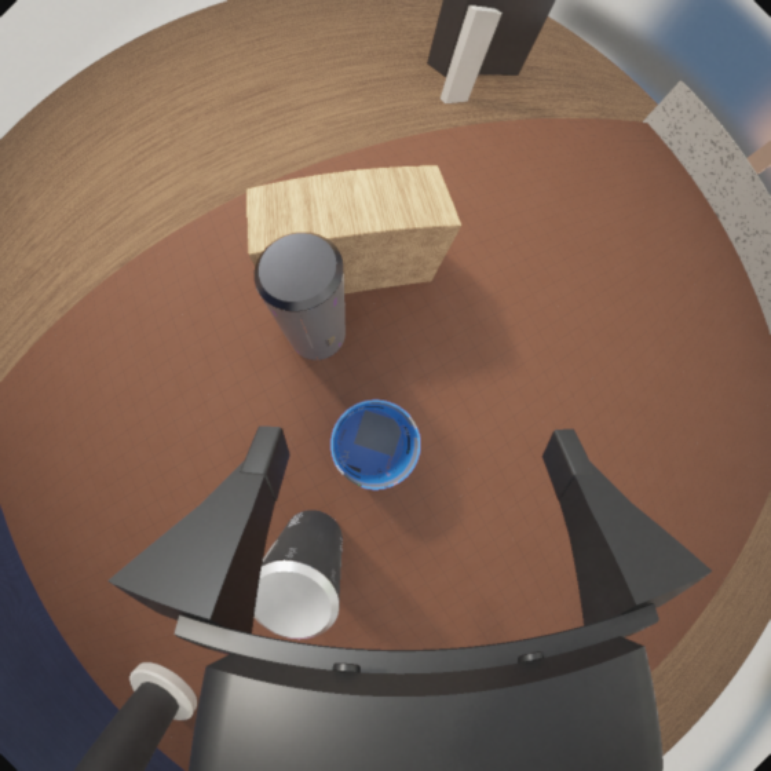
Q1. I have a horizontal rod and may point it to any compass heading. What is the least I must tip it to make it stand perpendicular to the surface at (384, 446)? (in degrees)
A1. 90 deg

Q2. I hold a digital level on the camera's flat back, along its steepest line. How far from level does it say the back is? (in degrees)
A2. 10 deg

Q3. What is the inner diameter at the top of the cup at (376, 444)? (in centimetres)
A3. 6.1 cm

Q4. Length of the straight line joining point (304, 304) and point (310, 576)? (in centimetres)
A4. 14.6 cm

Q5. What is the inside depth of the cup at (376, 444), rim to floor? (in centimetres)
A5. 6.3 cm

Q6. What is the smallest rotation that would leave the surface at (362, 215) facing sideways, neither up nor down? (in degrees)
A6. 90 deg

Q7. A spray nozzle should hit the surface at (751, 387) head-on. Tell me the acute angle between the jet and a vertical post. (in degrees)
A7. 0 deg

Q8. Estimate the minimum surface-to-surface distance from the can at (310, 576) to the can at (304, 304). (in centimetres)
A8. 13.6 cm

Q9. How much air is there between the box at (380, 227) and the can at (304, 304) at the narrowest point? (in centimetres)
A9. 0.9 cm

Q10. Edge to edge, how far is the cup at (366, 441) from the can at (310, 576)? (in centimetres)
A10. 4.5 cm

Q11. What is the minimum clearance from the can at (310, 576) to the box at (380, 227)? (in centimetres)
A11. 19.4 cm

